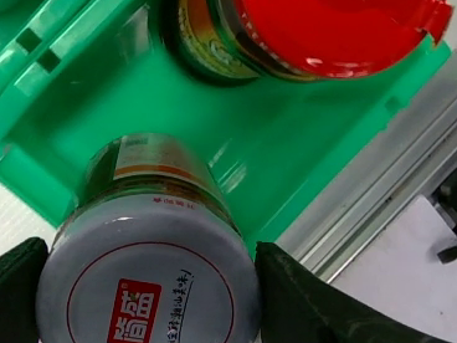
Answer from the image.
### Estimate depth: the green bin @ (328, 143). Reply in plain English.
In camera coordinates, the green bin @ (328, 143) has a depth of 0.22 metres.

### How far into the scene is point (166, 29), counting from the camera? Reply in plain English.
Point (166, 29) is at a depth of 0.24 metres.

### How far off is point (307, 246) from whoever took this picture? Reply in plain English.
The image puts point (307, 246) at a depth of 0.31 metres.

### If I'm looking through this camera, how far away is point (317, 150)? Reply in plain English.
Point (317, 150) has a depth from the camera of 0.22 metres.

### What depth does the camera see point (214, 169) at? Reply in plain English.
The depth at point (214, 169) is 0.27 metres.

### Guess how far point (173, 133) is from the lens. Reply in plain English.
Point (173, 133) lies at roughly 0.26 metres from the camera.

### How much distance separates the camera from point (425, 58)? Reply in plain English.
In this image, the depth of point (425, 58) is roughly 0.22 metres.

